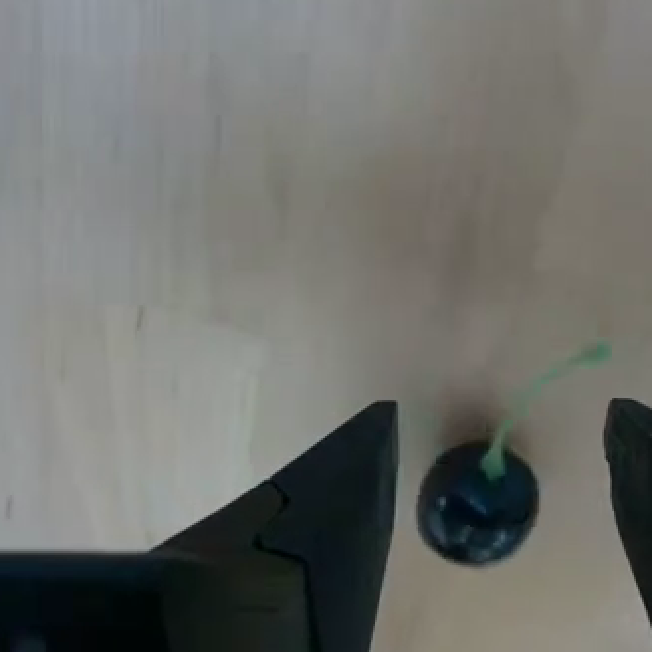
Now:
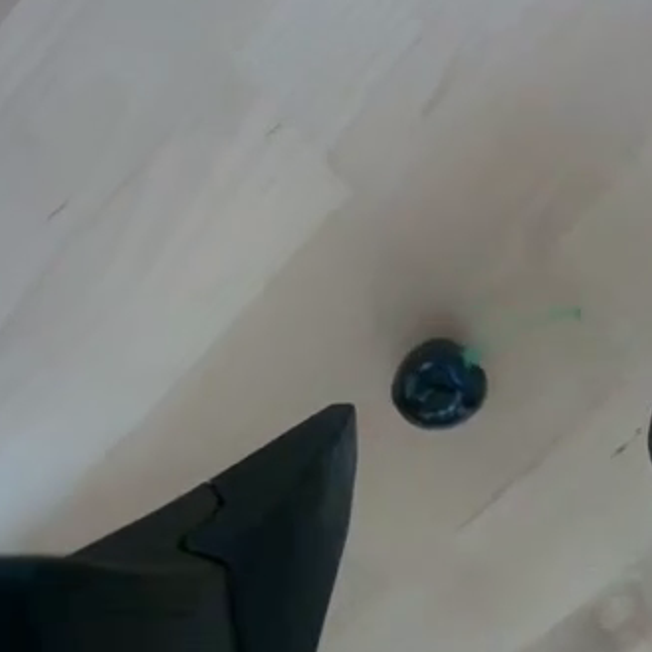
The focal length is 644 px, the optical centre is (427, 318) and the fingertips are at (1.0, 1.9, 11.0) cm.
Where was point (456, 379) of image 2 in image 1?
[482, 508]
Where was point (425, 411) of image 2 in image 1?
[478, 552]
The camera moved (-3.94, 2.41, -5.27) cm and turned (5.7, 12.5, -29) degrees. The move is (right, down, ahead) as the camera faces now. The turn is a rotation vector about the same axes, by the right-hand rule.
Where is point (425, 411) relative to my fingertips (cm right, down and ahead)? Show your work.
In image 1: (478, 552)
Lens distortion: small
Without the rotation = (478, 552) rotated by (-5.7, -12.5, 29) degrees = (196, 591)
Shift in x = 196 - 425 = -229 px
Pixels from centre = 196 - 427 = -231 px
Depth = (focal length * move right - pixels from centre * move ahead) / shift = (644 * (-3.94) - (-231) * (-5.27)) / (-229) = (-2537.36 - 1217.37) / (-229) = -3754.73 / (-229) = 16.4 cm
Right of the camera = (x - centre x) * depth / focal length = (425 - 427) * 16.4 / 644 = -0.1 cm
Down from the camera = (y - centre y) * depth / focal length = (411 - 318) * 16.4 / 644 = 2.4 cm
Offset = (right, down, depth) - fingertips = (-0.1, 2.4, 16.4) - (1.0, 1.9, 11.0) = (-1.1, 0.5, 5.4) cm
Between the fingers? no
